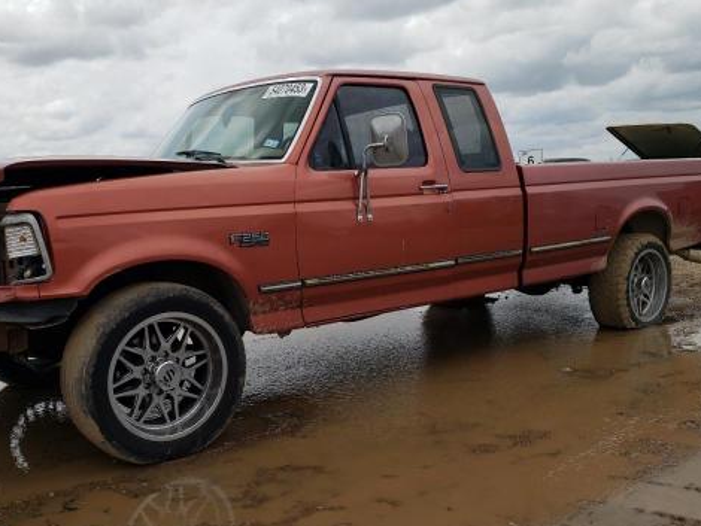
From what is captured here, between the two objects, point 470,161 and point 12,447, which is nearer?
point 12,447

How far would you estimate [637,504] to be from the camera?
3123 mm

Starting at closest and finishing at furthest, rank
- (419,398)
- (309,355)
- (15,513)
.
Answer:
(15,513), (419,398), (309,355)

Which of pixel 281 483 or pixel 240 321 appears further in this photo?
pixel 240 321

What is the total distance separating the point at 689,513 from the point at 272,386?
108 inches

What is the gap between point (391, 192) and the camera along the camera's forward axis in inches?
181

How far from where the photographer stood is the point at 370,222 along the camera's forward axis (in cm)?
447

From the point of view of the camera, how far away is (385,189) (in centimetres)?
457

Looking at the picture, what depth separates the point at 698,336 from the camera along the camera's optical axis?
6194 mm

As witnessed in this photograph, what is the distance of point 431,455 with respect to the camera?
3.72 m

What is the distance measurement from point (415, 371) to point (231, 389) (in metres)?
1.87

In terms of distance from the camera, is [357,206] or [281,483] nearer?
[281,483]

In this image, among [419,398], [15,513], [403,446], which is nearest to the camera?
[15,513]

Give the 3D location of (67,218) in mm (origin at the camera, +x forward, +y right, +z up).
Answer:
(3369, -1280, 203)

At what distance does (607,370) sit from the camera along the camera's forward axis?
5.21 meters

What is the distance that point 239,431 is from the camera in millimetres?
4147

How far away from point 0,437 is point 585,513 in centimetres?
307

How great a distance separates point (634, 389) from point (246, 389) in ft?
7.95

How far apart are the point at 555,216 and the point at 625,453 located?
2364 millimetres

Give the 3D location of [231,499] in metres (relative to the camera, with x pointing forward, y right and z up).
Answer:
(3.22, -0.50, -1.01)

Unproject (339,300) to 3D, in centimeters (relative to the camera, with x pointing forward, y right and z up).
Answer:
(444, -7, -22)

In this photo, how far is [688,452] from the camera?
368 cm

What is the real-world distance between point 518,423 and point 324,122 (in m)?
1.99
